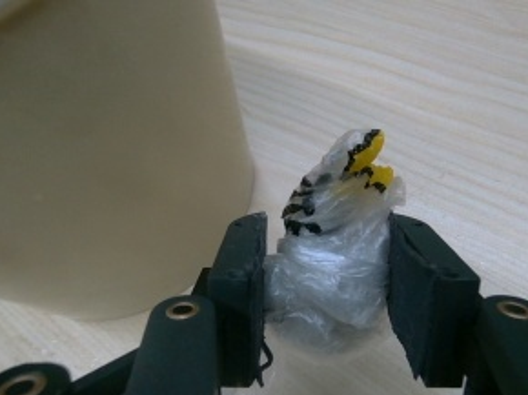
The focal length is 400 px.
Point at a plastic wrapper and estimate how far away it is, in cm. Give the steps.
Position in the image: (326, 268)
Opposite edges: (285, 235), (386, 249)
Size in pixels = √((386 - 285)² + (249 - 235)²) = 102 px
Physical size ≈ 2.6 cm
Distance from the camera = focal length · physical size / size in pixels = 400 · 2.6 / 102 = 10.2 cm
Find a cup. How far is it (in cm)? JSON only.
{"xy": [81, 170], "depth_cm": 10.2}
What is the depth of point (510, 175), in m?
0.18
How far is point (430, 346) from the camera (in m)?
0.08
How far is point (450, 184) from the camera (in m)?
0.18
